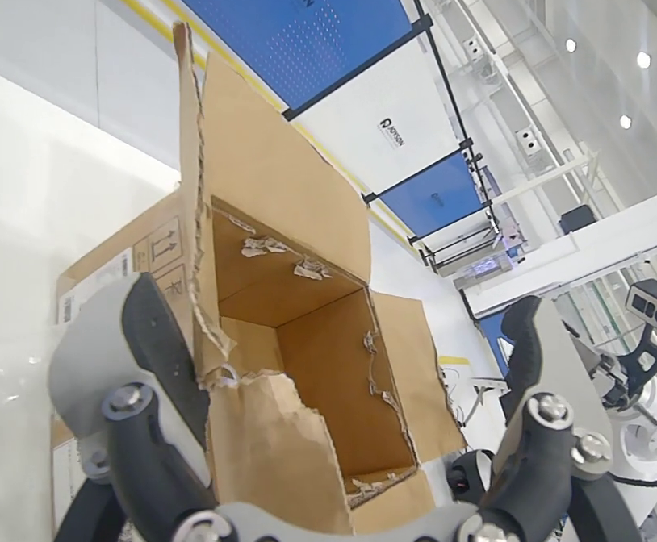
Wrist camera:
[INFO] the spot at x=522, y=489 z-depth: 67 mm
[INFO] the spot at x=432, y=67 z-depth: 2523 mm
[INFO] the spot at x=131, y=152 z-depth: 481 mm
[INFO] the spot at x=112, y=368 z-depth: 84 mm
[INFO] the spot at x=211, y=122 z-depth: 295 mm
